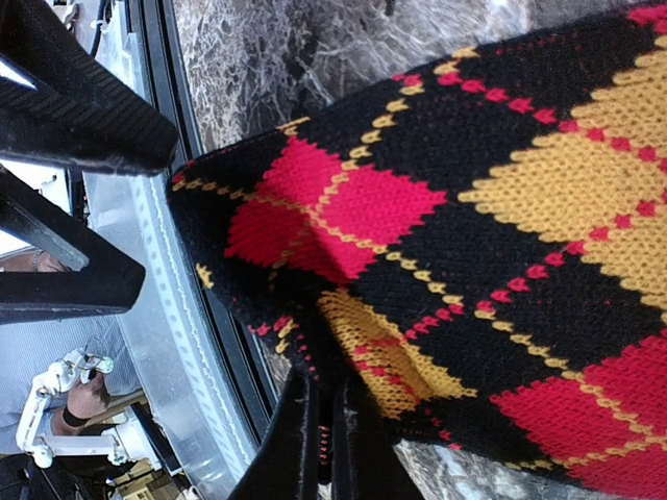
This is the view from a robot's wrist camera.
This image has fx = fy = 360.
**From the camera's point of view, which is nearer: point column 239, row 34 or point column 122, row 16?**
Point column 239, row 34.

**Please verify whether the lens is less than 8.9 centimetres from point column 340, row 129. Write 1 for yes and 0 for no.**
1

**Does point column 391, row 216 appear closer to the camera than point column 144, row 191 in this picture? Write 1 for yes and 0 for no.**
1

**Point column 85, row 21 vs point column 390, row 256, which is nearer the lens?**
Point column 390, row 256.

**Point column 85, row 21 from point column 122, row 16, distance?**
26.6 centimetres.

